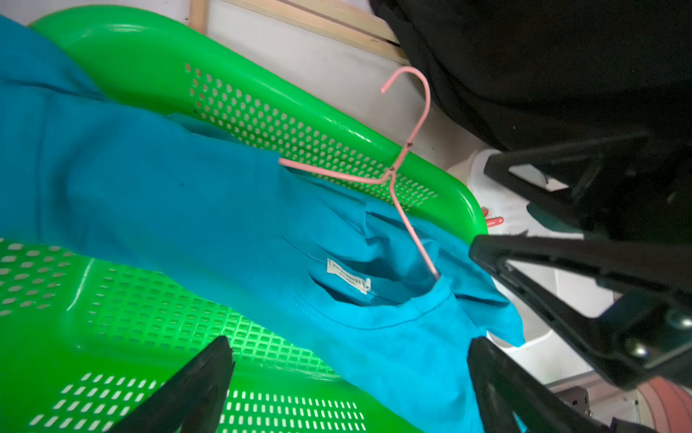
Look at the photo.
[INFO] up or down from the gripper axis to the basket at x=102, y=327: Down
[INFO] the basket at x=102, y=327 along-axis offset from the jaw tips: 7.5 cm
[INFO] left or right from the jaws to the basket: Left
